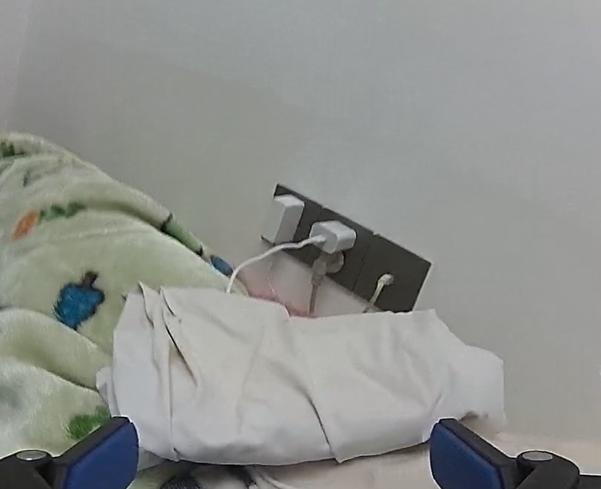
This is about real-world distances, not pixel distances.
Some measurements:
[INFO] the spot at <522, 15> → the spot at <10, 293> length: 64.5cm.
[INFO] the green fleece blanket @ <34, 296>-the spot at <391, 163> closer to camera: The green fleece blanket @ <34, 296>.
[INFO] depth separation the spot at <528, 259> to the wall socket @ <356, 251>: 14.2cm.
